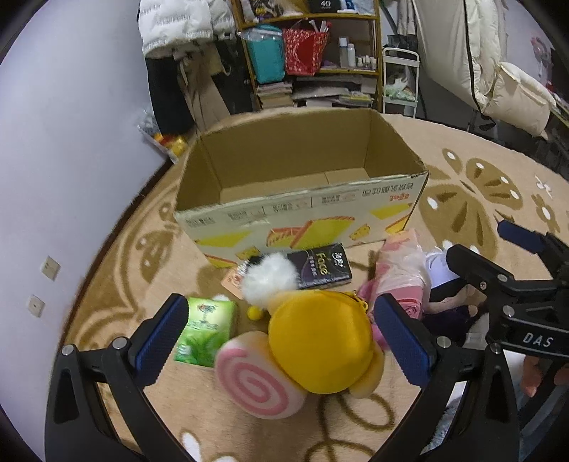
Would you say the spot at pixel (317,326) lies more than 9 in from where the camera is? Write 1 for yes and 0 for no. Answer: 0
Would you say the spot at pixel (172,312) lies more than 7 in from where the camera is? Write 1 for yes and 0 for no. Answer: 0
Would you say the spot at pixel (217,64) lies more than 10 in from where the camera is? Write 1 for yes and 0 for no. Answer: 1
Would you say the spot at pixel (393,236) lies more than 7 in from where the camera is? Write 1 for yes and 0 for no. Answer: 1
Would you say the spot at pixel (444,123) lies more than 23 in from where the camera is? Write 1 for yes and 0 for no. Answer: 1
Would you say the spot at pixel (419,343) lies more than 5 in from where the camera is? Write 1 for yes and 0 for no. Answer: 0
